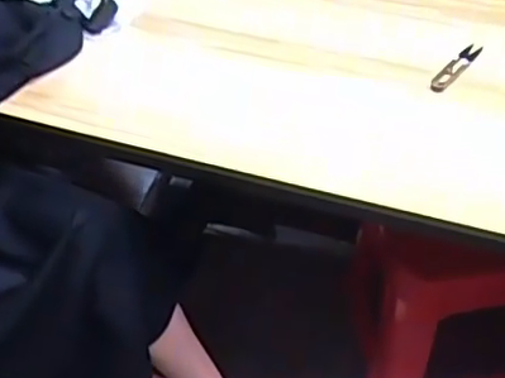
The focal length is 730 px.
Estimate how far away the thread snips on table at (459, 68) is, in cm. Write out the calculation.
Endpoints: (431, 91), (479, 45)
True size ≈ 8.4 cm
Size in the image = √((479 − 431)² + (91 − 45)²) = 66 px
Depth = focal length × true size / size in the image = 730 × 8.4 / 66 = 92.9 cm
